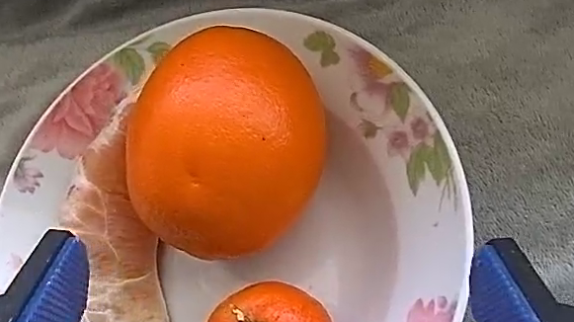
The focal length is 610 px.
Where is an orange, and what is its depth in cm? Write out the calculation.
Pixel: (229, 117)
Edges: (174, 246), (277, 41)
Apparent size = √((277 - 174)² + (246 - 41)²) = 229 px
True size ≈ 7.2 cm
Distance = focal length · true size / apparent size = 610 · 7.2 / 229 = 19.2 cm
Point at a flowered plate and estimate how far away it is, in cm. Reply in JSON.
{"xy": [382, 242], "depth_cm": 19.4}
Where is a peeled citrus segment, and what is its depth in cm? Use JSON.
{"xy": [124, 313], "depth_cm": 20.3}
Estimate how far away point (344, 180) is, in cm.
21.1
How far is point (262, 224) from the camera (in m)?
0.179
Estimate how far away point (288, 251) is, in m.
0.211
